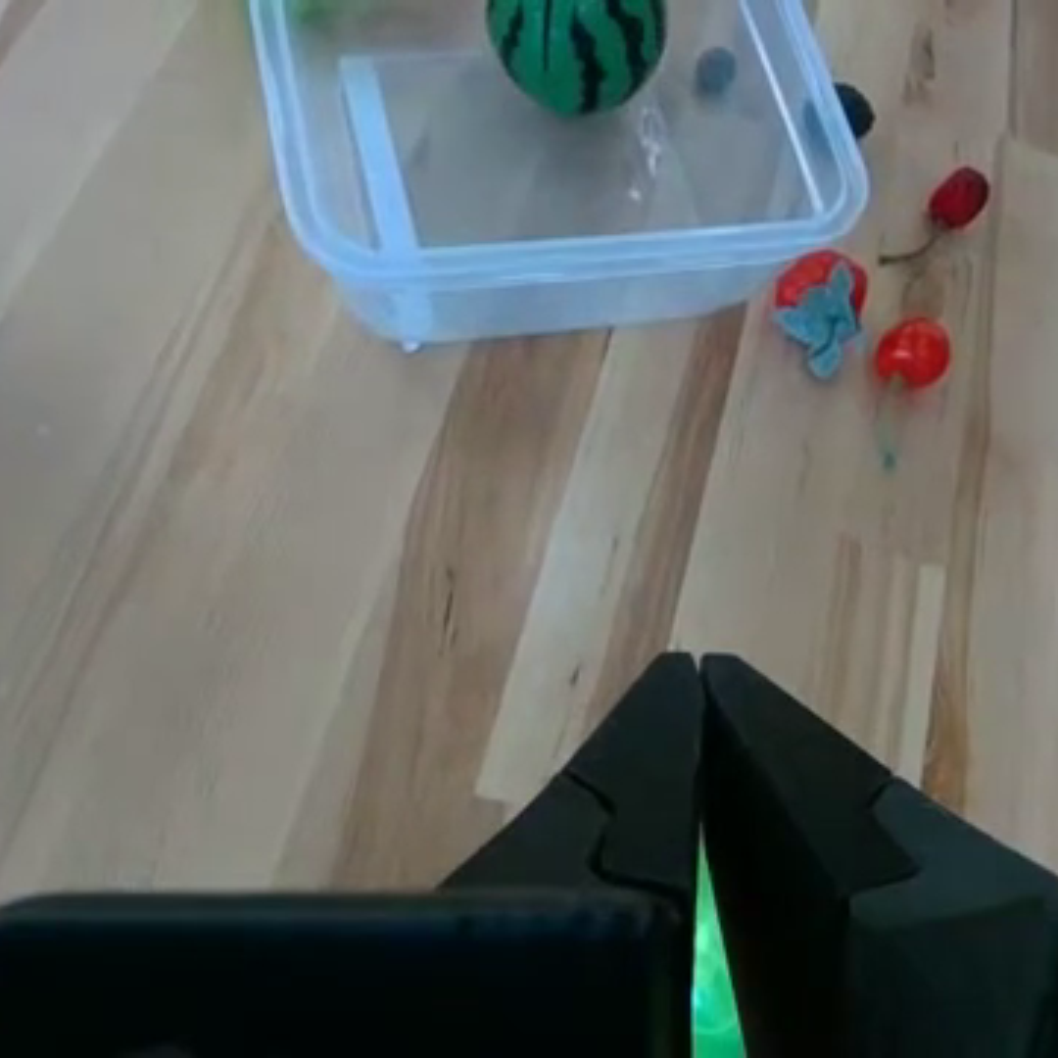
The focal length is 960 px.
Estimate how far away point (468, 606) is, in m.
0.279
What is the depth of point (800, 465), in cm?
32.2
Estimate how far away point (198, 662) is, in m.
0.257
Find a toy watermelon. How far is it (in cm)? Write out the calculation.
Position in the image: (577, 45)
Opposite edges: (501, 57), (659, 57)
Span in the image = 659 − 501 = 158 px
Real span ≈ 5.4 cm
Distance from the camera = focal length × real span / span in the image = 960 × 5.4 / 158 = 32.8 cm
